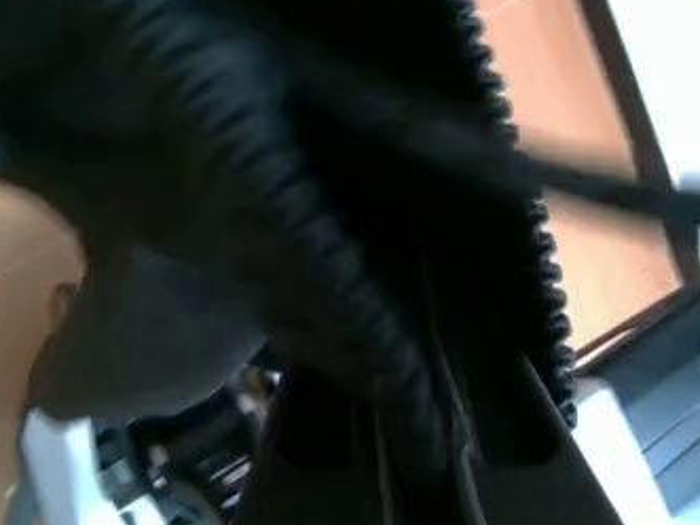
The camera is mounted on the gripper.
Tell me which of the spot at (185, 485) and the spot at (578, 15) sits nearer to the lens.
=> The spot at (185, 485)
Please tell me whether the spot at (58, 255) or the spot at (599, 149) is farther from the camera.
=> The spot at (599, 149)
Please tell me whether the spot at (79, 519) or the spot at (618, 125) is farther from the camera.
=> The spot at (618, 125)
Give me the range from the camera to the spot at (669, 509).
=> 18.1 in
Compute the norm of the vector from the spot at (58, 255) to the spot at (669, 509).
=> 39.7 in
